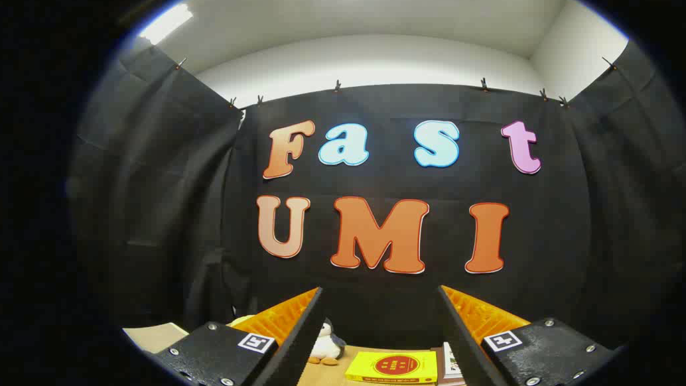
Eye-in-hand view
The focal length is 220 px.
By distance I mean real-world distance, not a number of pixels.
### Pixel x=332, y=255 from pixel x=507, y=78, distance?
134.1 cm

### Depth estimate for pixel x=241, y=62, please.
146.4 cm

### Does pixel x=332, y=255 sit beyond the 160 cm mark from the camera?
no

